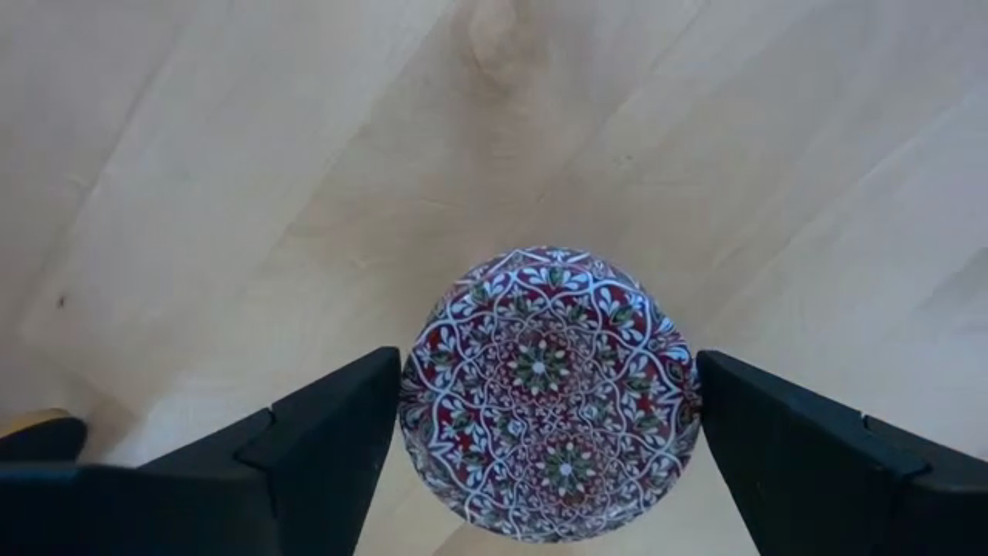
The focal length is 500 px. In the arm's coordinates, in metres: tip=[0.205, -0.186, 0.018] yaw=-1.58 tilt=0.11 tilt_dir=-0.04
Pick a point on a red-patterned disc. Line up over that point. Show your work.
Red-patterned disc: pixel (550, 393)
Spot straight below the gripper: (544, 370)
Offset right in the image ≈ 0.000 m
Offset up in the image ≈ 0.000 m
Image right, in the arm's axes = (cos(yaw), sin(yaw)) = (cos(-1.58), sin(-1.58)) = (-0.009, -1.000)
Image up, in the arm's axes = (-sin(yaw), cos(yaw)) = (1.000, -0.009)
Move = offset right · image right + offset up · image up = 0.000 · (-0.009, -1.000) + 0.000 · (1.000, -0.009) = (0.000, 0.000) m
Target = tip + move = (0.205, -0.186) + (0.000, 0.000) = (0.205, -0.186) m
Length of the move = √(0.000² + 0.000²) = 0.000 m
Lined up to begin with (within 0.02 m)? 0.000 < 0.02, so yes
